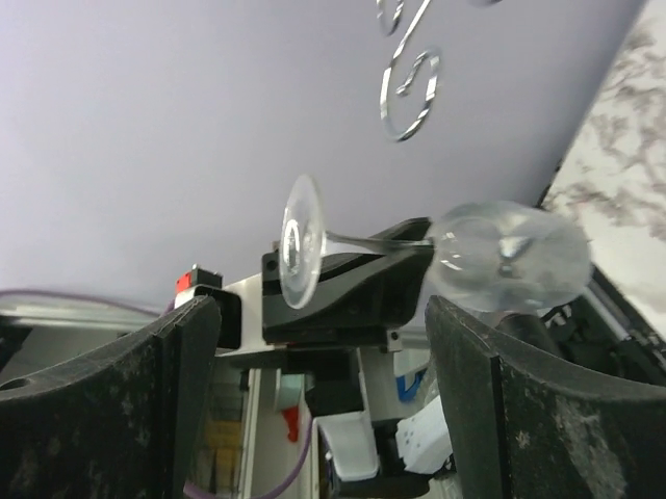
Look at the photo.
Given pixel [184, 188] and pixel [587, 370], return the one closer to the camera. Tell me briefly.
Should be pixel [587, 370].
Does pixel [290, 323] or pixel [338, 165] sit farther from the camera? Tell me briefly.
Pixel [338, 165], by depth.
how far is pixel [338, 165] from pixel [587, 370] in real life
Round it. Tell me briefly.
54 cm or so.
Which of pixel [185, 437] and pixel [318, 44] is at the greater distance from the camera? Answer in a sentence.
That's pixel [318, 44].
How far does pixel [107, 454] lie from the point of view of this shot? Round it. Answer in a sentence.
The depth is 8 cm.
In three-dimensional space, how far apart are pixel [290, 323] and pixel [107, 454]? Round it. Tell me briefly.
About 18 cm.
